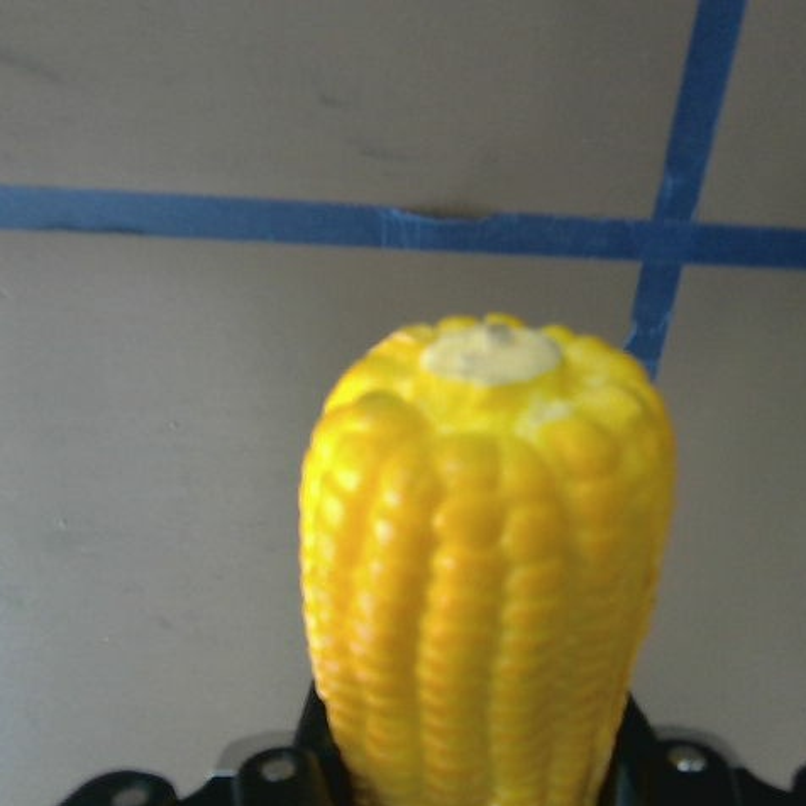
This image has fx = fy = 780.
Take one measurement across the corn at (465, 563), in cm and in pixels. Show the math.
True size ≈ 4.8 cm
Endpoints: (302, 563), (659, 563)
Size in the image = 659 − 302 = 357 px
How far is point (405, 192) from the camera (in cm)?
17.6
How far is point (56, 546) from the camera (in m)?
0.221
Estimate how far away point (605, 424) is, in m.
0.097
